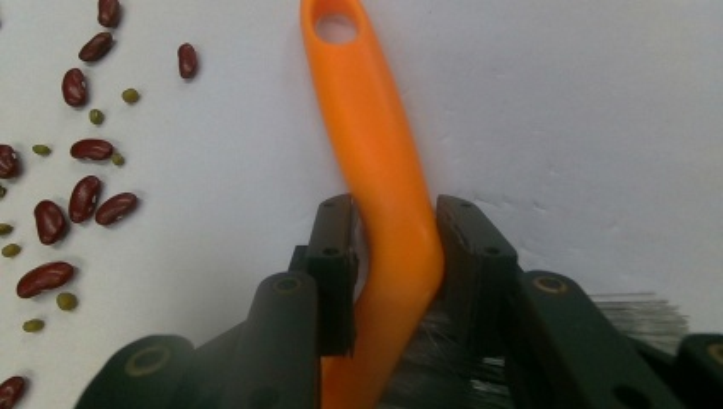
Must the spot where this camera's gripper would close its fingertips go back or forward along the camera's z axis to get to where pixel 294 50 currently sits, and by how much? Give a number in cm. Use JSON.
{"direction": "forward", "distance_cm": 2.2}

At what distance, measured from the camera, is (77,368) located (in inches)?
4.37

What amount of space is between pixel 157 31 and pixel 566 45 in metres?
0.151

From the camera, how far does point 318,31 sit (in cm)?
13.3

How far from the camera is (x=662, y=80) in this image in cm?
11.4

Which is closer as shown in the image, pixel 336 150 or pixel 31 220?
pixel 336 150

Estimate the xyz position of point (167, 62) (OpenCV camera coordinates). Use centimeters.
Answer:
(-7.4, -5.4, 14.0)

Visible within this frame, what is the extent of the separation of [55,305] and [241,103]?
0.292 feet

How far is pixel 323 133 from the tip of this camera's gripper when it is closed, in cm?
3.8

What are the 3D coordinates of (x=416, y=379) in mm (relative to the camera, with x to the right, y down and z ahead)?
(13, 39, 83)

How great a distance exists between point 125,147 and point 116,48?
4.6 cm

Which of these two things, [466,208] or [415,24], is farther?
[415,24]

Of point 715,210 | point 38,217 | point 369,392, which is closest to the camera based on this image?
point 369,392

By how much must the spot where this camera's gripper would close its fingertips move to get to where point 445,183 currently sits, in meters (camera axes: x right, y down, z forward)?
(0.017, -0.013, 0.001)

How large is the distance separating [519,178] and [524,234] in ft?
0.057

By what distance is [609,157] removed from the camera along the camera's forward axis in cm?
11.0

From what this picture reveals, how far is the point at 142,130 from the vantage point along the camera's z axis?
5.23 inches

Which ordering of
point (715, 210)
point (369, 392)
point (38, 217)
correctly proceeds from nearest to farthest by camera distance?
point (369, 392) < point (715, 210) < point (38, 217)

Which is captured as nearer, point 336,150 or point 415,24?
point 336,150

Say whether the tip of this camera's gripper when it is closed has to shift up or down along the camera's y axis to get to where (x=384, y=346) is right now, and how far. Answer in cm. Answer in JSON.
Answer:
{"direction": "down", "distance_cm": 2.5}

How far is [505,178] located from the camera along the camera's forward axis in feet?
0.367

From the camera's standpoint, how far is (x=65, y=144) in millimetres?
136

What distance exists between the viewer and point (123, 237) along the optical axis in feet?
0.398

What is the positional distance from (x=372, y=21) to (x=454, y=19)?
29 mm

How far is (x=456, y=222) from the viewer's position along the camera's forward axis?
0.265 feet

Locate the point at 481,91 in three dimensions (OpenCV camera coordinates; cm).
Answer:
(4.0, -3.7, 12.1)

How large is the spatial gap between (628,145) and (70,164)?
18.6 cm
